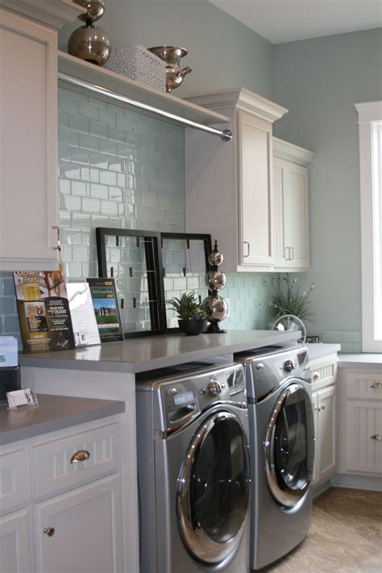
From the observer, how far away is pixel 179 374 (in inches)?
102

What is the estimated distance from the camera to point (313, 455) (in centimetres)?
363

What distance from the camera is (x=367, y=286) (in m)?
5.00

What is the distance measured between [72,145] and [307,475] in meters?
1.97

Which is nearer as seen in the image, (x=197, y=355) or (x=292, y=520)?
(x=197, y=355)

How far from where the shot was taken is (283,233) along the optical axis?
15.6 feet

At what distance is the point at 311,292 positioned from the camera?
5203 millimetres

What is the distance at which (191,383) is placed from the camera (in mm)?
2520

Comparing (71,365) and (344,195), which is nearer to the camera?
(71,365)

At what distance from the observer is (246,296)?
476 centimetres

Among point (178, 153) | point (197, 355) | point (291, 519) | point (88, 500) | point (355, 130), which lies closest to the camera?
point (88, 500)

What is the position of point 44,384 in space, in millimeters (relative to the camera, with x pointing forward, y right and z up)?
(2496, -519, -349)

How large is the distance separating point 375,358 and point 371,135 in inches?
62.3

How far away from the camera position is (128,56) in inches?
123

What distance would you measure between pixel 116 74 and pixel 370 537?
103 inches

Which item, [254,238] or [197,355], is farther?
[254,238]

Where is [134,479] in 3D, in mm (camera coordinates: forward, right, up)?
(2301, -186, -630)

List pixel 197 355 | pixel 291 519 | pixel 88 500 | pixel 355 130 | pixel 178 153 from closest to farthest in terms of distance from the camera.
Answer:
pixel 88 500
pixel 197 355
pixel 291 519
pixel 178 153
pixel 355 130

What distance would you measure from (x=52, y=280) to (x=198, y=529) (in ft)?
3.62

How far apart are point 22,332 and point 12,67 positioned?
0.96 m

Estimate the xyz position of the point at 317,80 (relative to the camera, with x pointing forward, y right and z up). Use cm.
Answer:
(518, 93, 152)

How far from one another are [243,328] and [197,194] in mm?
1111

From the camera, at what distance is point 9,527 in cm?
183
